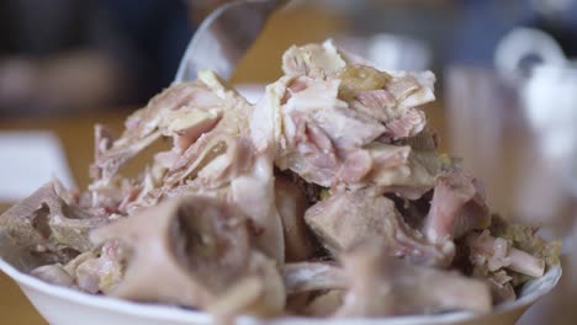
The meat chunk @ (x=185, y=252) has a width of 5.0 centimetres.
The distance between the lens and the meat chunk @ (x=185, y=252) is 63.1 centimetres.
